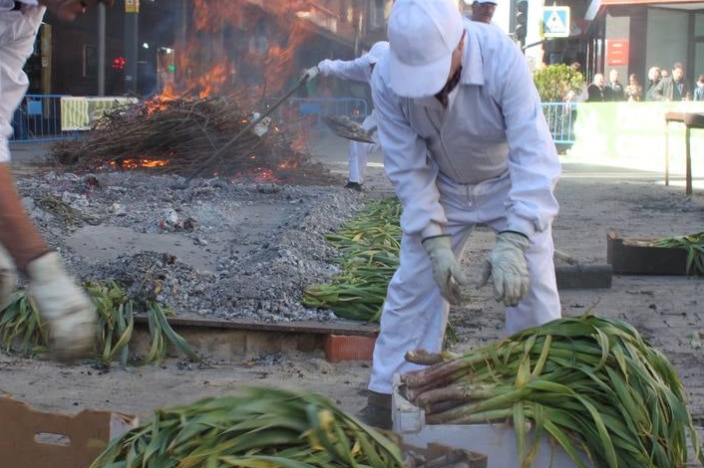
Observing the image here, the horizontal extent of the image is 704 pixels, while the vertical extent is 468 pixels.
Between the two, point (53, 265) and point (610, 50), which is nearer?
point (53, 265)

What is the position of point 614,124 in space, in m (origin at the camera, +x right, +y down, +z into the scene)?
(5.22, -2.18, 21.80)

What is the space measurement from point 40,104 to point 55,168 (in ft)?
23.6

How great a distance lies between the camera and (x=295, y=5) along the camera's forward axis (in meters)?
39.6

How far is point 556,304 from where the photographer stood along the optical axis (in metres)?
4.22

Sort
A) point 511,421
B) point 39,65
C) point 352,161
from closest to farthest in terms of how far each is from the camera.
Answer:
1. point 511,421
2. point 352,161
3. point 39,65

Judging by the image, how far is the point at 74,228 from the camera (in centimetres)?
832

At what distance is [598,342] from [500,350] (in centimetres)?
32

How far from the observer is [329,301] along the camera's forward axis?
6031mm

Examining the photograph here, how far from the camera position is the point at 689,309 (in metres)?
6.77

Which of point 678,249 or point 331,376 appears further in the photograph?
point 678,249

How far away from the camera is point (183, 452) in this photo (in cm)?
257

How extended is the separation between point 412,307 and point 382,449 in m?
1.39

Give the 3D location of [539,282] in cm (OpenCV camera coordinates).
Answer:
(71, 18, 412)

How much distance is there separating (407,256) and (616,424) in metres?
1.15

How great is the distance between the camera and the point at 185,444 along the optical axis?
8.48ft

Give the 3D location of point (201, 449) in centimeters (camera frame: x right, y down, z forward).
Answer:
(-36, 51, 255)

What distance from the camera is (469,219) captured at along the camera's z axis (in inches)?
170

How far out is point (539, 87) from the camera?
81.6 feet

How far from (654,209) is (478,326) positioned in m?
6.97

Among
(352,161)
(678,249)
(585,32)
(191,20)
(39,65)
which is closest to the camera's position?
(678,249)

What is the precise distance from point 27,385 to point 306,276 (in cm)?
230

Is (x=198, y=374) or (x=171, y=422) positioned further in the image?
(x=198, y=374)
